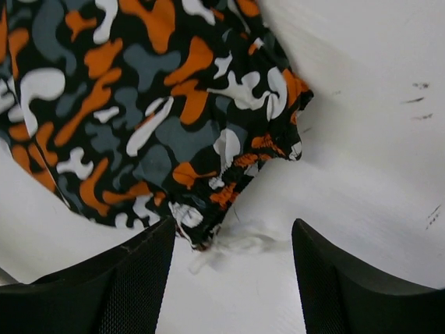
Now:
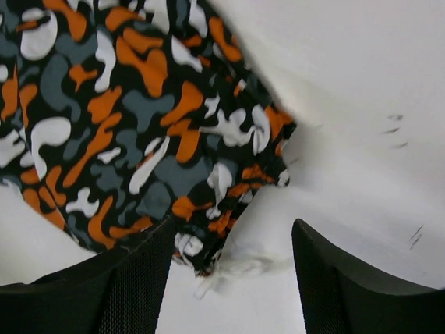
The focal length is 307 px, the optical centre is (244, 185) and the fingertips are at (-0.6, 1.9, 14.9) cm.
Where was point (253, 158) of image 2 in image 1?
[265, 126]
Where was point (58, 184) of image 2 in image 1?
[50, 142]
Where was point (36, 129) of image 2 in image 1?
[26, 81]
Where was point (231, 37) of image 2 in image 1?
out of view
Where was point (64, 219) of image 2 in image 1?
[54, 180]
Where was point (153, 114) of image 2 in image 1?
[157, 72]
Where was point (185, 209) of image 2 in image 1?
[187, 176]
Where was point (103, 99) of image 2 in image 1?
[102, 52]
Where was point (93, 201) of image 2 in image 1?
[87, 163]
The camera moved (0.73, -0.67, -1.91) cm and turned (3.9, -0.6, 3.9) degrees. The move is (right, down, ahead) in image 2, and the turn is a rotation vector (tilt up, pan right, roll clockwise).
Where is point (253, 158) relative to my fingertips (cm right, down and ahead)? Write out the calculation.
Same point in image 1: (265, 126)
Lens distortion: small
Without the rotation = (265, 126) rotated by (-3.9, 0.6, -3.9) degrees = (265, 146)
Disparity in x = 265 − 253 = 12 px
Pixels from centre = 265 − 244 = 21 px
Depth = (focal length × move right − pixels from centre × move ahead) ÷ disparity = (307 × 0.73 − 21 × (-1.91)) ÷ 12 = (224.11 − (-40.11)) ÷ 12 = 264.22 ÷ 12 = 22.0 cm
Right of the camera = (x − centre x) × depth ÷ focal length = (253 − 244) × 22.0 ÷ 307 = 0.6 cm
Down from the camera = (y − centre y) × depth ÷ focal length = (158 − 185) × 22.0 ÷ 307 = -1.9 cm
Offset = (right, down, depth) − fingertips = (0.6, -1.9, 22.0) − (-0.6, 1.9, 14.9) = (1.2, -3.8, 7.1) cm
Would the fingertips close on that exact spot? no
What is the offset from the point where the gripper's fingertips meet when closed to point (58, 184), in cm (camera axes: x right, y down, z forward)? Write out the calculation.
Same point in image 1: (50, 142)
Lens distortion: small
Without the rotation = (50, 142) rotated by (-3.9, 0.6, -3.9) degrees = (54, 176)
Disparity in y = 176 − 184 = -8 px, too small to triangulate
Depth ≈ 28.5 cm
Right of the camera ≈ -17.5 cm
Down from the camera ≈ 0.0 cm
Offset = (right, down, depth) − fingertips = (-17.5, 0.0, 28.5) − (-0.6, 1.9, 14.9) = (-16.9, -1.9, 13.6) cm
Would the fingertips close on that exact spot? no
